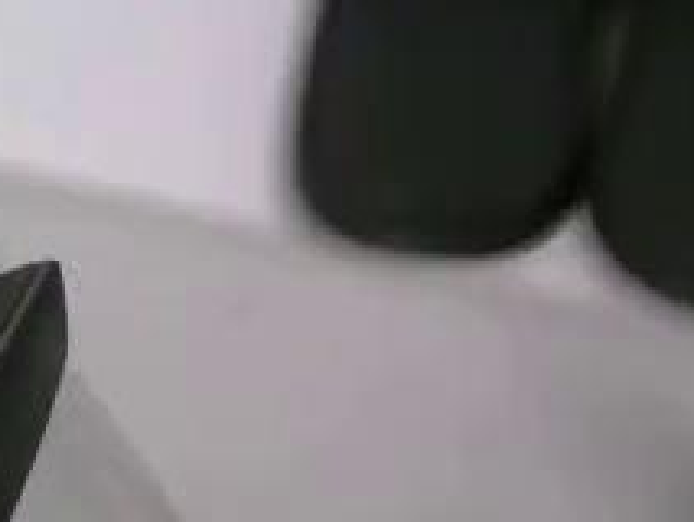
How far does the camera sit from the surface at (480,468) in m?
0.359 m

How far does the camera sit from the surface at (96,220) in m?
0.307 m

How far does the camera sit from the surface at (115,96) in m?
0.316 m

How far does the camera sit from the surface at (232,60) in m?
0.321 m

